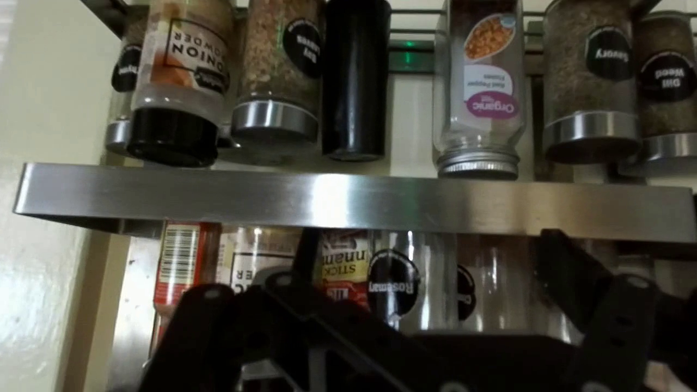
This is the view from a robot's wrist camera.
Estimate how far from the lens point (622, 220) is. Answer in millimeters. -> roughly 172 mm
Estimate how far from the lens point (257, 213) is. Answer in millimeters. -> roughly 178 mm
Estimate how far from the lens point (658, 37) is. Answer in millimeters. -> roughly 228 mm
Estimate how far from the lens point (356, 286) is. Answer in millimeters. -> roughly 205 mm
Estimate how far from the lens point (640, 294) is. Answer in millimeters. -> roughly 107 mm
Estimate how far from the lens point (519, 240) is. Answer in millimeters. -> roughly 219 mm
